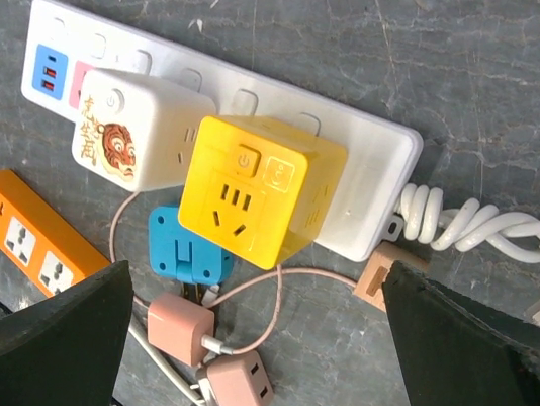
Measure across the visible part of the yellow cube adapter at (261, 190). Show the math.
Physical span ≈ 7.7 cm
Opposite edges: (190, 162), (324, 216)
Span in pixels = sqrt((324 - 190)^2 + (216 - 162)^2) = 144 px
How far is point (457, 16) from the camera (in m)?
0.232
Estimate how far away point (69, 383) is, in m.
0.099
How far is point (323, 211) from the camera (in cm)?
24.1
